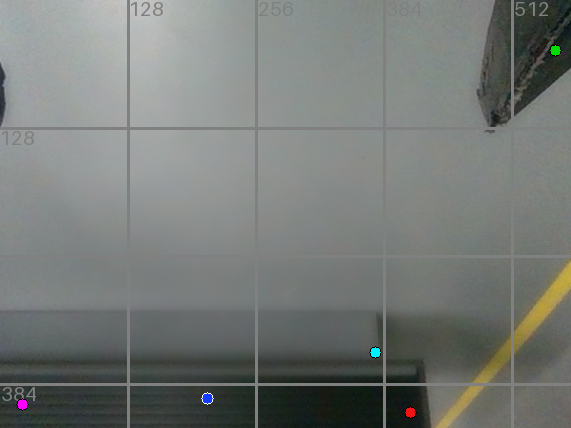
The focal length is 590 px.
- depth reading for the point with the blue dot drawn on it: 1.32 m
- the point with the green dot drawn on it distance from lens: 0.08 m
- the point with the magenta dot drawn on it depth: 1.31 m
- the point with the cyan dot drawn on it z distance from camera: 1.46 m
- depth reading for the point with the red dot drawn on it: 1.31 m
